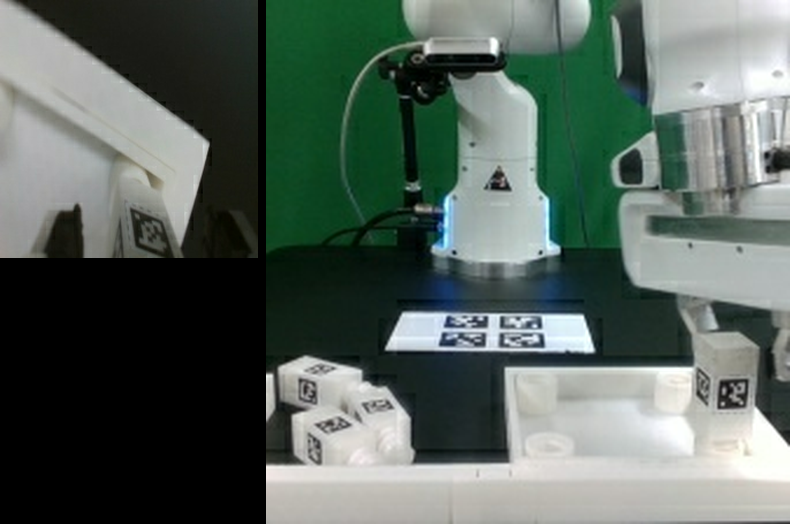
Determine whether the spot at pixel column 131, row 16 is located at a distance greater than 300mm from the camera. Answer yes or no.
no
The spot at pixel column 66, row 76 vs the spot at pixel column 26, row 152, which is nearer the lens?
the spot at pixel column 66, row 76
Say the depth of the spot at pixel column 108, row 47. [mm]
146mm
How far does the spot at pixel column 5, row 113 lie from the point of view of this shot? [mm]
139mm
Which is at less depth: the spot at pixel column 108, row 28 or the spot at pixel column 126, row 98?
the spot at pixel column 126, row 98
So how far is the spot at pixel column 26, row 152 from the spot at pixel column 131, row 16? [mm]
105mm
